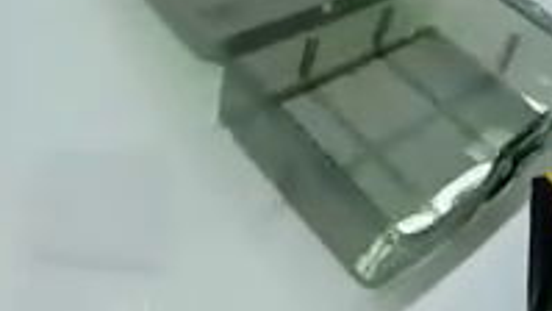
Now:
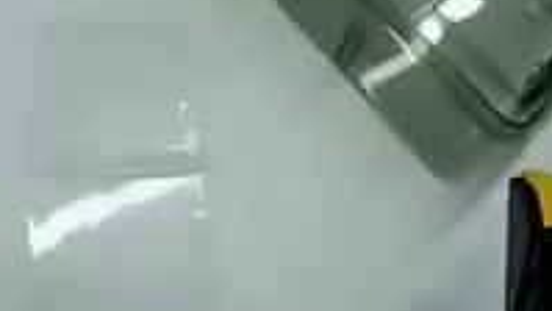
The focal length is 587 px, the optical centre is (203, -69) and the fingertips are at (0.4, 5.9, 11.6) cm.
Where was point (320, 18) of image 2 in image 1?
[275, 162]
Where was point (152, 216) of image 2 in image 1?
[117, 308]
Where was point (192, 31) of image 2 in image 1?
[165, 169]
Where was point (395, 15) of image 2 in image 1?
[338, 160]
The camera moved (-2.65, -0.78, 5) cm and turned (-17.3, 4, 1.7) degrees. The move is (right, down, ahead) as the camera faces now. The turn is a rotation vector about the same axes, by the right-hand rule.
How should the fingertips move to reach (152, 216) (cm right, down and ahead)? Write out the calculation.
Same point in image 1: (117, 308)
Lens distortion: too large to triangulate
Depth by eye ≈ 15.4 cm
Right of the camera ≈ -1.5 cm
Down from the camera ≈ 8.2 cm
Offset = (right, down, depth) - fingertips = (-1.5, 8.2, 15.4) - (0.4, 5.9, 11.6) = (-1.9, 2.3, 3.8) cm
Between the fingers? no
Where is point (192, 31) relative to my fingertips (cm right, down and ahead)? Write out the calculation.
Same point in image 1: (165, 169)
Lens distortion: large, but it mostly cancels out here
Corrected for the turn = (165, 169) rotated by (17.3, -4, -1.7) degrees = (132, -18)
Shift in x = 132 - 192 = -60 px
Pixels from centre = 132 - 203 = -71 px
Depth = (focal length · move right - pixels from centre · move ahead) / shift = (587 · (-2.65) - (-71) · 5) / (-60) = (-1555.55 - (-355)) / (-60) = -1200.55 / (-60) = 20.0 cm
Right of the camera = (x - centre x) · depth / focal length = (192 - 203) · 20.0 / 587 = -0.4 cm
Down from the camera = (y - centre y) · depth / focal length = (31 - (-69)) · 20.0 / 587 = 3.4 cm
Offset = (right, down, depth) - fingertips = (-0.4, 3.4, 20.0) - (0.4, 5.9, 11.6) = (-0.8, -2.5, 8.4) cm
Between the fingers? no
